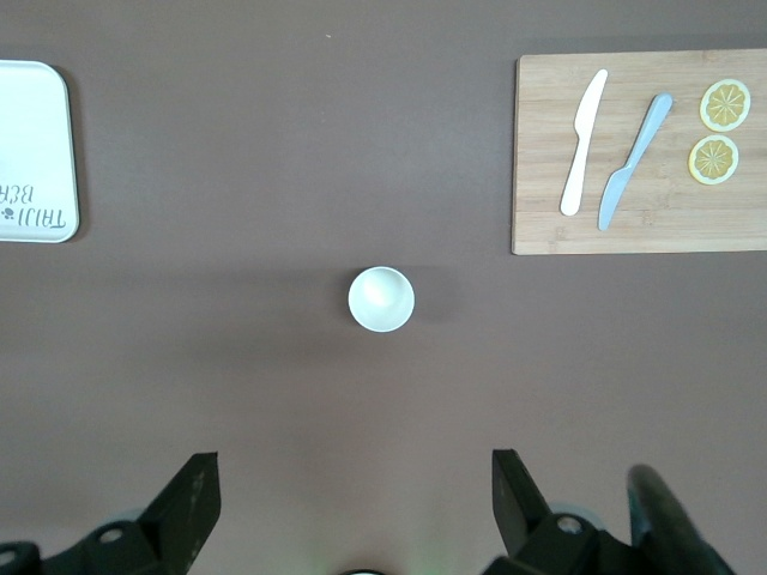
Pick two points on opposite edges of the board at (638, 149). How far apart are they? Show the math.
True span ≈ 23.9 cm
Edge pixels: (637, 53), (641, 252)
Span in the image = √((641 - 637)² + (252 - 53)²) = 199 px
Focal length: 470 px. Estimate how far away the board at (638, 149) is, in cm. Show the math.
Depth = focal length × true span / span in the image = 470 × 23.9 / 199 = 56.4 cm
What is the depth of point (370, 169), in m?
0.586
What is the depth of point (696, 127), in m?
0.558
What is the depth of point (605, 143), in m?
0.563
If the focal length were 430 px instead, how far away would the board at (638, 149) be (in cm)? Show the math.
Depth = focal length × true span / span in the image = 430 × 23.9 / 199 = 51.6 cm
